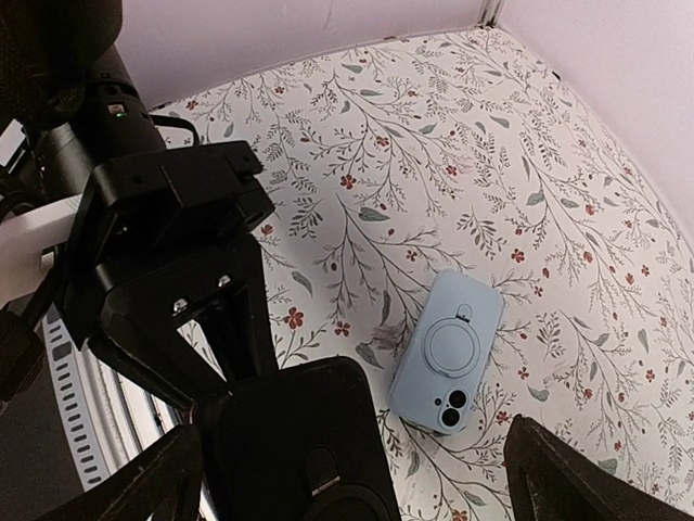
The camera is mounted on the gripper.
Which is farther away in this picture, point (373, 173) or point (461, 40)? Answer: point (461, 40)
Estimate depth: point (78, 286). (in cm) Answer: 10.5 cm
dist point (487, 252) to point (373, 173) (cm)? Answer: 15.5 cm
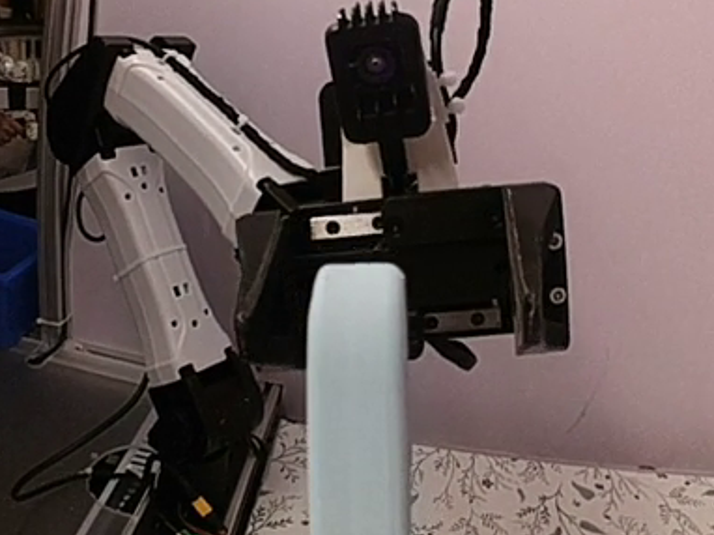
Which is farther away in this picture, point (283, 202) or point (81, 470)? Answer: point (81, 470)
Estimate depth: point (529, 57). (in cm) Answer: 60.8 cm
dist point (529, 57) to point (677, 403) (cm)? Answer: 47.5 cm
